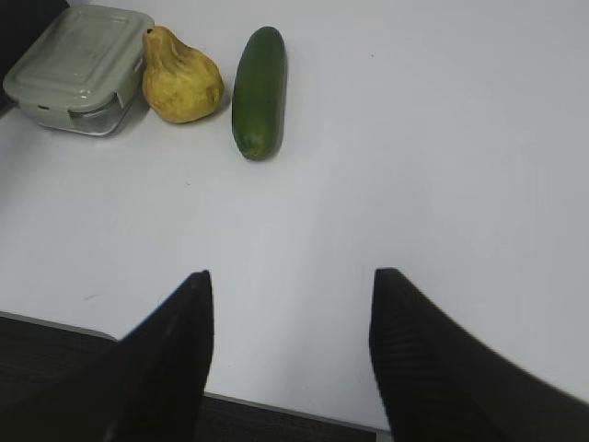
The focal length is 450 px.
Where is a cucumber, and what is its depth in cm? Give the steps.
Location: (259, 89)
Edge pixels: (234, 91), (282, 95)
Span in the image = sqrt((282 - 234)**2 + (95 - 91)**2) = 48 px
Physical span ~ 4.7 cm
Depth = focal length * physical span / span in the image = 450 * 4.7 / 48 = 44.1 cm
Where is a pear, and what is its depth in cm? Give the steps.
Location: (182, 82)
Edge pixels: (183, 43), (183, 122)
Span in the image = 122 - 43 = 79 px
Physical span ~ 7.0 cm
Depth = focal length * physical span / span in the image = 450 * 7.0 / 79 = 39.9 cm
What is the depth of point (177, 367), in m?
0.085
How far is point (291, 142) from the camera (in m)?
0.440
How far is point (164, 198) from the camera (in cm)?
39.9
